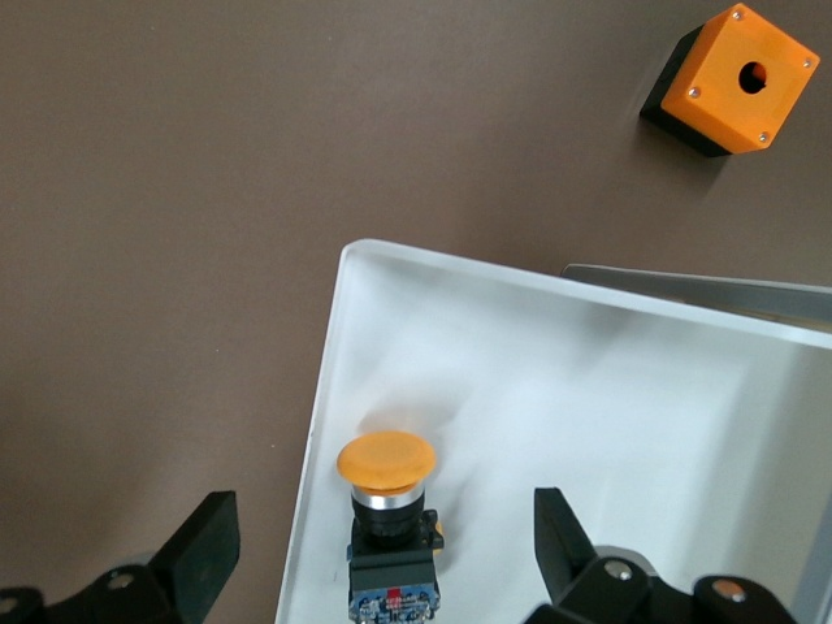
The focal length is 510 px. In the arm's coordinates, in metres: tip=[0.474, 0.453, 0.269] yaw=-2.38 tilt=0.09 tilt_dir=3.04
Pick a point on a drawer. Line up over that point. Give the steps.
Drawer: at (584, 377)
Where the gripper would land: (385, 458)
Error right in the picture: about 0.087 m
Error up in the picture: about 0.020 m
Picture right, in the arm's axes = (cos(yaw), sin(yaw)) = (cos(-2.38), sin(-2.38)) = (-0.724, -0.690)
Picture up, in the arm's axes = (-sin(yaw), cos(yaw)) = (0.690, -0.724)
Move = error right * picture right + error up * picture up = 0.087 * (-0.724, -0.690) + 0.020 * (0.690, -0.724) = (-0.049, -0.075) m
New position = tip + move = (0.474, 0.453) + (-0.049, -0.075) = (0.425, 0.378) m
Distance to move = sqrt((-0.049)^2 + (-0.075)^2) = 0.090 m
Lined up before moving (within 0.02 m)? 0.090 >= 0.02, so no
